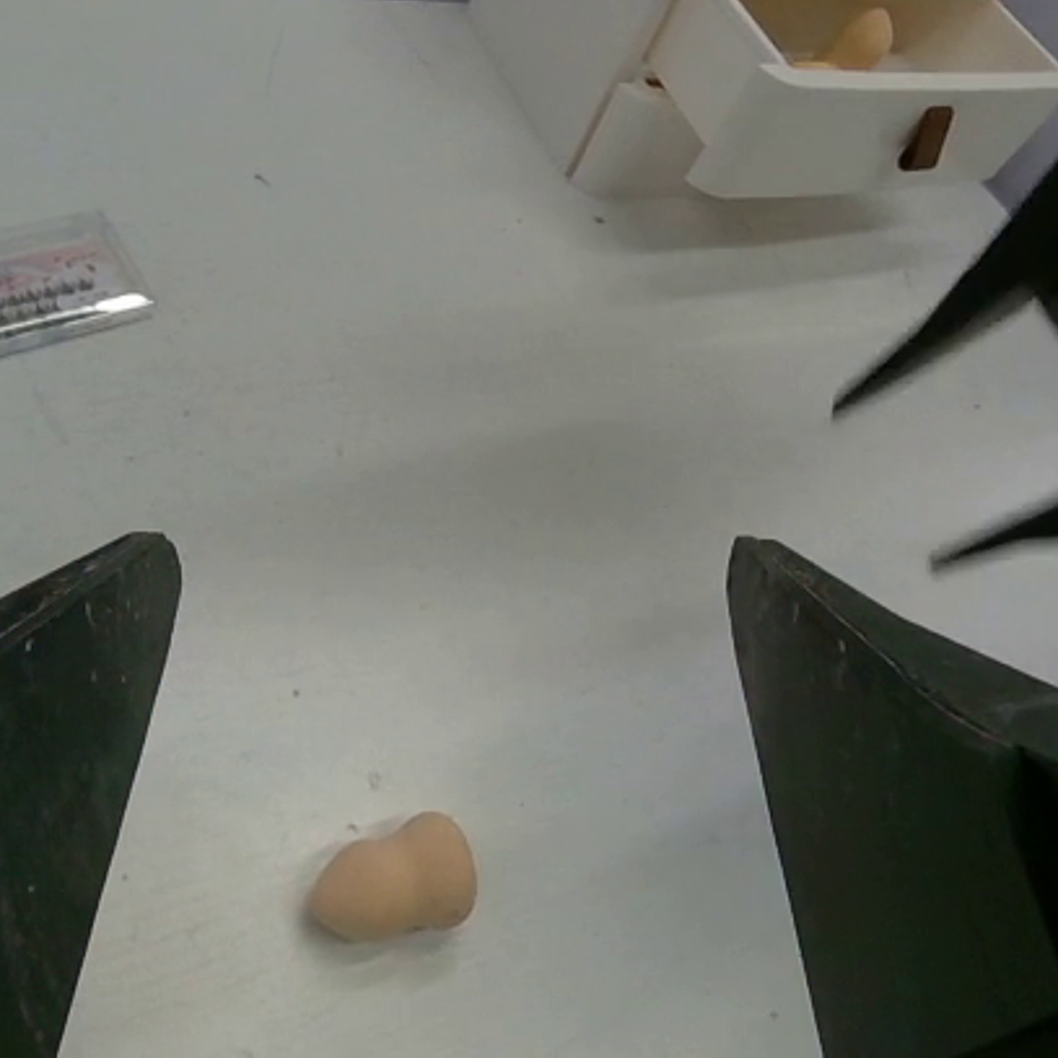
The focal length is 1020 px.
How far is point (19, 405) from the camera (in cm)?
43.1
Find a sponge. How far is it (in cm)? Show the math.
Location: (395, 880)
Endpoints: (310, 894), (476, 863)
Span in the image = √((476 − 310)² + (894 − 863)²) = 169 px
Real span ≈ 5.7 cm
Depth = focal length × real span ÷ span in the image = 1020 × 5.7 ÷ 169 = 34.4 cm
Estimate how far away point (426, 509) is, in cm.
46.6
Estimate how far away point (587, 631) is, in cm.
45.6
